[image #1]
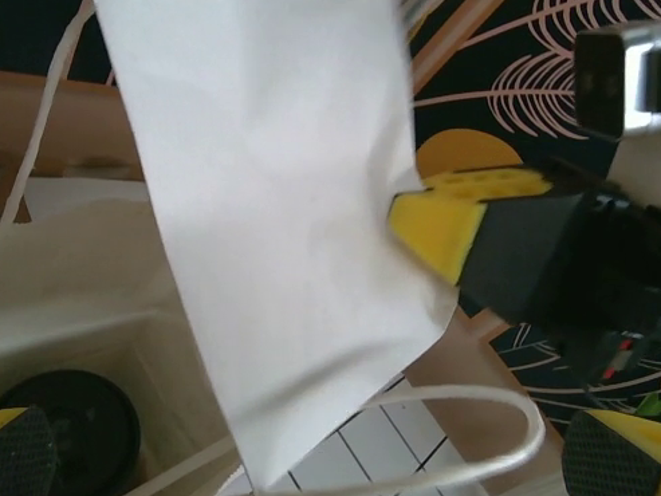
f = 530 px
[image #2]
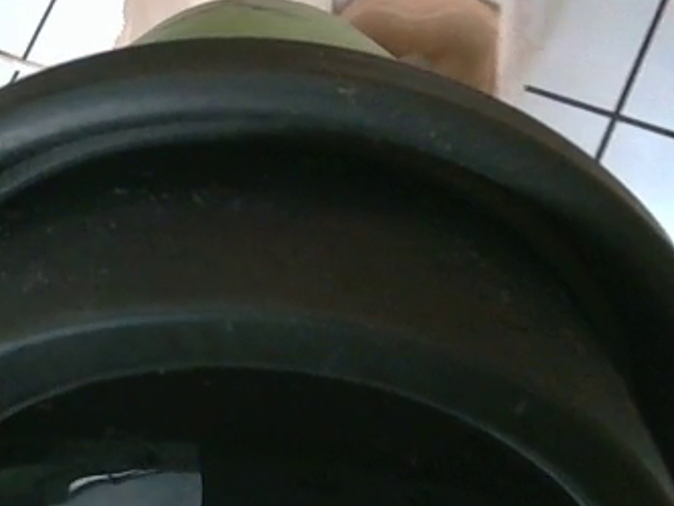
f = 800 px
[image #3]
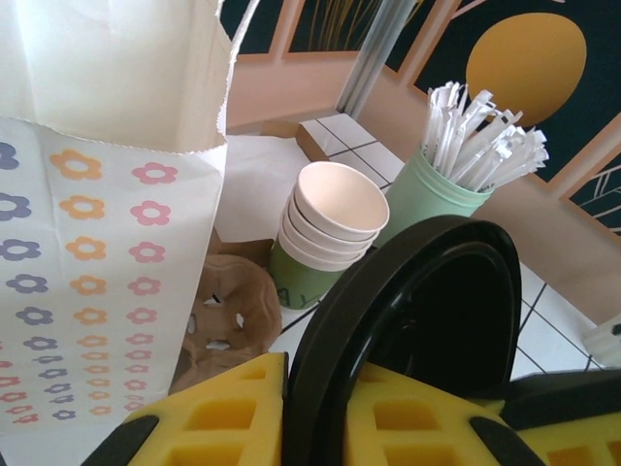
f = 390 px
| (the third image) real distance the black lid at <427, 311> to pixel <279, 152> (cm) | 46.0 |
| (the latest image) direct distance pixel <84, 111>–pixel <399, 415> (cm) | 34.1 |
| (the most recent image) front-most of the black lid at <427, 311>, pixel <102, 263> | black lid at <427, 311> |
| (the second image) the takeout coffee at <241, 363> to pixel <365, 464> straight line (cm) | 1.7 |
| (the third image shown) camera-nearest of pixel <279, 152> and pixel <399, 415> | pixel <399, 415> |
